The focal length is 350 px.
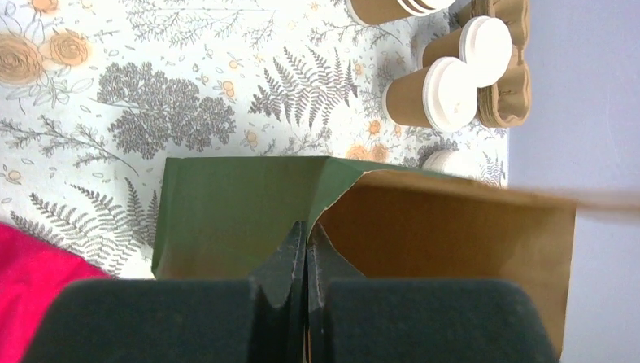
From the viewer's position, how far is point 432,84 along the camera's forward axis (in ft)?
1.328

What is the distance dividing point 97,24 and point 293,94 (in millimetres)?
203

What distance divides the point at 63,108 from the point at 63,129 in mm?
18

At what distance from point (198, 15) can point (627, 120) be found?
680 mm

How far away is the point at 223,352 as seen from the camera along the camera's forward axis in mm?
32

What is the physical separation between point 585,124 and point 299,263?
0.732m

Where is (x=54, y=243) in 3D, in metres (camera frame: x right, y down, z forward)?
(-0.232, 0.054, 0.298)

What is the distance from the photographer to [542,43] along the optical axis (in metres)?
0.675

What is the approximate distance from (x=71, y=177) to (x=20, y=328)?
0.127m

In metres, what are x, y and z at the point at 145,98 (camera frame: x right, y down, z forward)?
(-0.166, -0.080, 0.329)

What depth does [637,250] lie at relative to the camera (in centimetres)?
59.1

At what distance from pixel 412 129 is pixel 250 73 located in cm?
26.5

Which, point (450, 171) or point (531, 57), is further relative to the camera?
point (531, 57)

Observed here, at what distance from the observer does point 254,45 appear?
0.383 meters

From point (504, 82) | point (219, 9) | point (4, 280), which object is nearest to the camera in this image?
point (4, 280)

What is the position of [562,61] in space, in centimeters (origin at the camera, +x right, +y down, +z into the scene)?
(45.1, -22.3, 65.1)

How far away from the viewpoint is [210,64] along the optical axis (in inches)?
14.14

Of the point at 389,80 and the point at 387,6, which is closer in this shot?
the point at 387,6

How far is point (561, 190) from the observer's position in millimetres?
676

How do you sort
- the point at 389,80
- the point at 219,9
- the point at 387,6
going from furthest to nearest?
the point at 389,80 > the point at 387,6 > the point at 219,9

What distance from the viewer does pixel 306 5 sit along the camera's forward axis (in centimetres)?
41.4

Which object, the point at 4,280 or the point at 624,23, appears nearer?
the point at 4,280

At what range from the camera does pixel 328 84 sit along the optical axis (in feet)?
1.446
